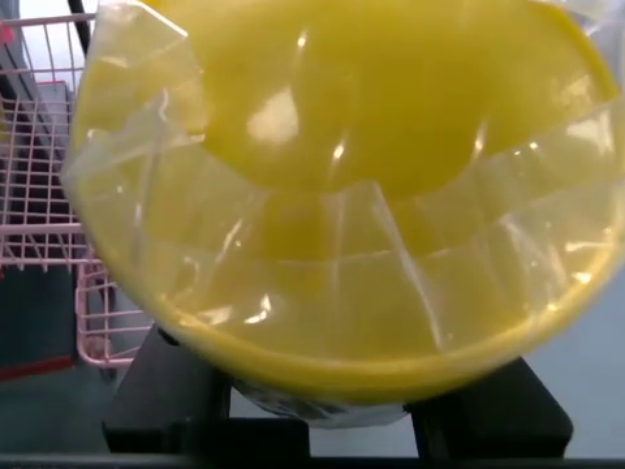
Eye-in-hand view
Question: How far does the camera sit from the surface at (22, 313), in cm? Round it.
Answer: 90 centimetres

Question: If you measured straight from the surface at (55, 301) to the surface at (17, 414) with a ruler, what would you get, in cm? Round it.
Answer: 26 centimetres

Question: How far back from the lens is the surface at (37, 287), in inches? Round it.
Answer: 37 inches

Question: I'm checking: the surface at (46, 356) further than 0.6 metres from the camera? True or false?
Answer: true

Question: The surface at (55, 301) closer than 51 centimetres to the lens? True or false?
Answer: false

